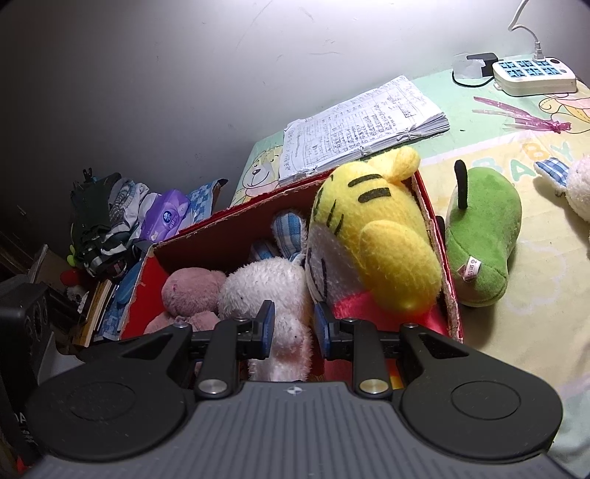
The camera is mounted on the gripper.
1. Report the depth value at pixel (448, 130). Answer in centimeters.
Pixel (448, 130) sits about 34.0 cm away.
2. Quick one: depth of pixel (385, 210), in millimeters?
Around 122 mm.
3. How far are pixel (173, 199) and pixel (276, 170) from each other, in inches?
Approximately 10.9 in.
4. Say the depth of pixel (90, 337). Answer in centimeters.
54.2 cm, roughly.
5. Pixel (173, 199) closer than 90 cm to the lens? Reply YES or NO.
YES
